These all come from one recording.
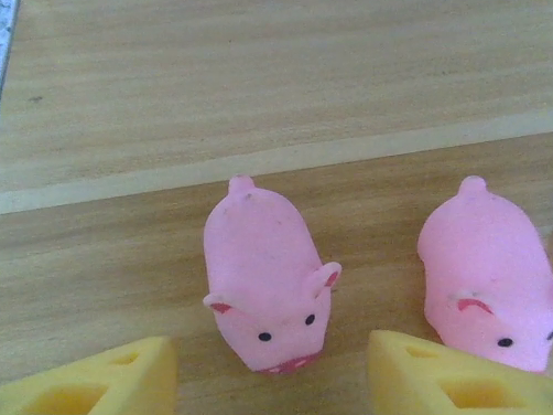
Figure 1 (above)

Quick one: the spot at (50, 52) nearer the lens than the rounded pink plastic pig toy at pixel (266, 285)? no
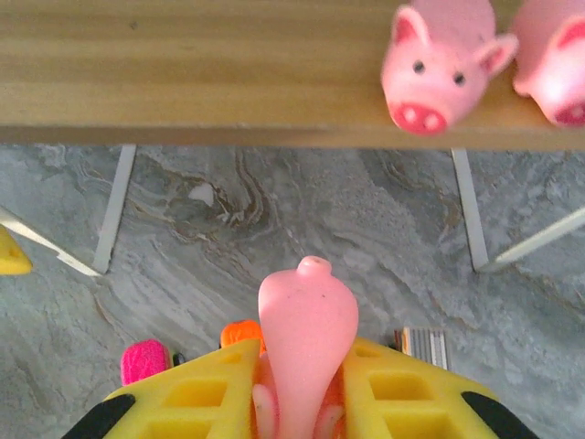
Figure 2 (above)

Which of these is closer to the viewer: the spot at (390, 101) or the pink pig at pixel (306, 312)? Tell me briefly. That would be the pink pig at pixel (306, 312).
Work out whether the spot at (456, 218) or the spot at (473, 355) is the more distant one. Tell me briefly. Probably the spot at (456, 218).
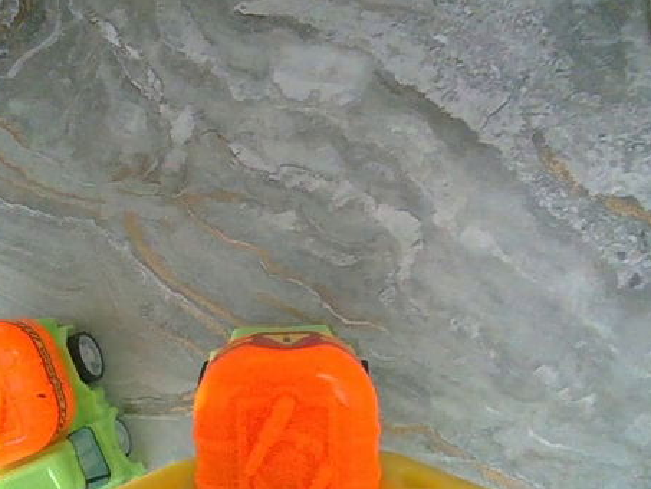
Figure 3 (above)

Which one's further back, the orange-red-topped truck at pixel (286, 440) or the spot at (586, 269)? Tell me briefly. I'd go with the spot at (586, 269).
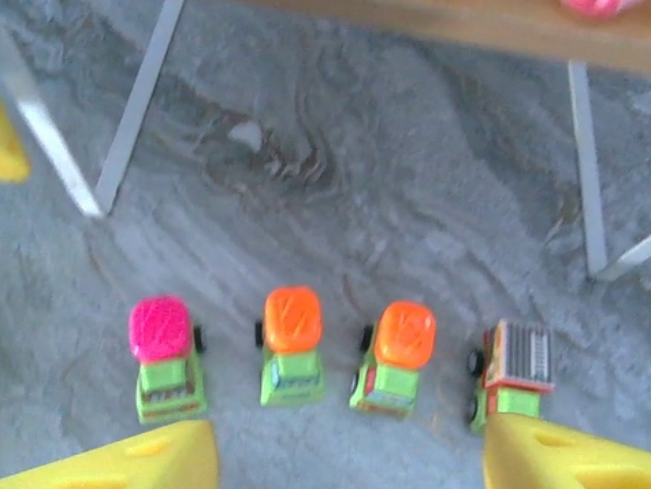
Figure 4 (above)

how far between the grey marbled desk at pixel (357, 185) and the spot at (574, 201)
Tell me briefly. Roughly 0.136 m in a straight line.
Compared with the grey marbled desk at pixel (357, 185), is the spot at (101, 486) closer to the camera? yes
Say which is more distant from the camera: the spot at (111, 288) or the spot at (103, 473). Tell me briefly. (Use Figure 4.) Farther: the spot at (111, 288)
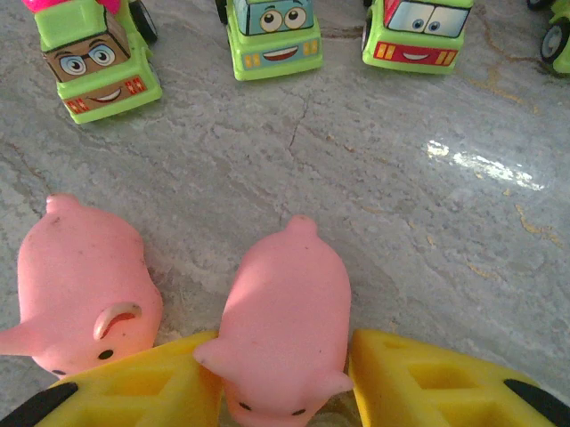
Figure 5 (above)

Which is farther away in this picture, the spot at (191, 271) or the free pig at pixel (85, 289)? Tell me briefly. The spot at (191, 271) is the more distant one.
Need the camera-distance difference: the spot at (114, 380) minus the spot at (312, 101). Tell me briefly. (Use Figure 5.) I'd say -0.050 m.
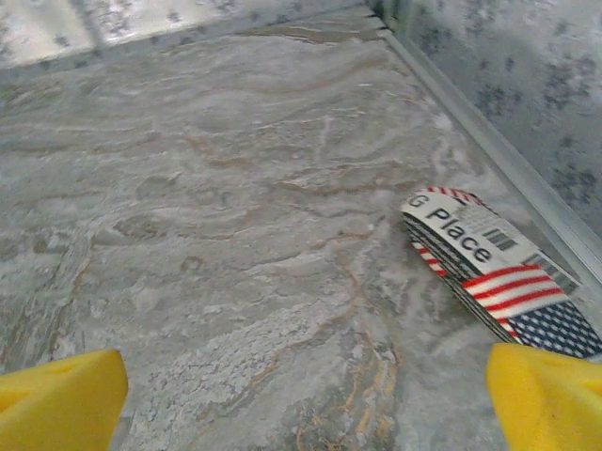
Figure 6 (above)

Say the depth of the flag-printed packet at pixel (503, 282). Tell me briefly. It's about 0.189 m away.
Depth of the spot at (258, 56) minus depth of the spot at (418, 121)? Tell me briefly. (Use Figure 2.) The spot at (258, 56) sits 0.022 m further back.
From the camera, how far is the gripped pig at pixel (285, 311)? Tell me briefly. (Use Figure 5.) 0.075 m.
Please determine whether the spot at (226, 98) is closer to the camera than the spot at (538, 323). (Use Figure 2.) yes
